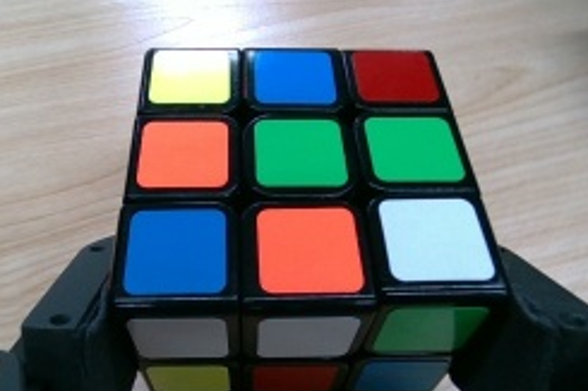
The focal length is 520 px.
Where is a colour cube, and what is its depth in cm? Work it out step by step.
Pixel: (310, 281)
Endpoints: (118, 235), (490, 235)
Size in pixels = 490 − 118 = 372 px
Real size ≈ 5.2 cm
Distance = focal length × real size / size in pixels = 520 × 5.2 / 372 = 7.3 cm
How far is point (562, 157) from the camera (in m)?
0.161
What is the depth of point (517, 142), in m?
0.164
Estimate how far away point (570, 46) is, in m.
0.191
